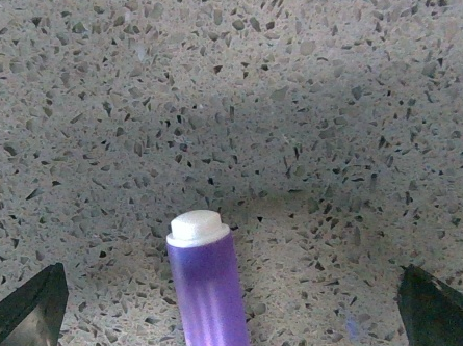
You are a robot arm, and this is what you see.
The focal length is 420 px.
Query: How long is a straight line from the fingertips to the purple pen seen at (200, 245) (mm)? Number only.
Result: 14
